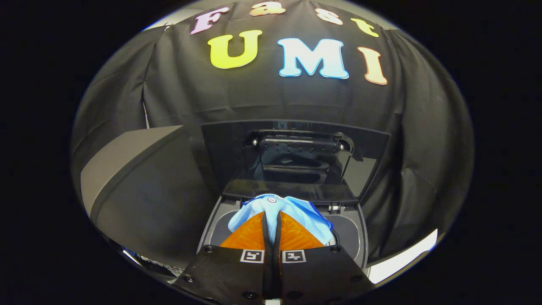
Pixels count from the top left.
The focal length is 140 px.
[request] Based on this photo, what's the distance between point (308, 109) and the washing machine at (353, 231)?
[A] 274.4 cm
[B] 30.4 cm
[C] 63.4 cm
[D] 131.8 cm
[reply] [C]
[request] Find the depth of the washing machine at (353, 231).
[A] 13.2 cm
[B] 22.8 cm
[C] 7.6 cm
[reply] [B]
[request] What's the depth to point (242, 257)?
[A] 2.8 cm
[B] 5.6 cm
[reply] [B]
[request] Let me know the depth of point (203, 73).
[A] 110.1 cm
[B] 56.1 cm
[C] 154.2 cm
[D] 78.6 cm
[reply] [B]
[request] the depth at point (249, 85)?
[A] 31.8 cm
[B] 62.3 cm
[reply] [B]
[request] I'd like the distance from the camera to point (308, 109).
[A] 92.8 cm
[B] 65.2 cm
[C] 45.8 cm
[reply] [B]
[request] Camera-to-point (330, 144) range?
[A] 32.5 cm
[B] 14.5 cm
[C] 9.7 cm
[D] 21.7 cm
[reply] [D]
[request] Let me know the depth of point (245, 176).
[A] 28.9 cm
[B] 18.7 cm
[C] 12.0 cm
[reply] [A]
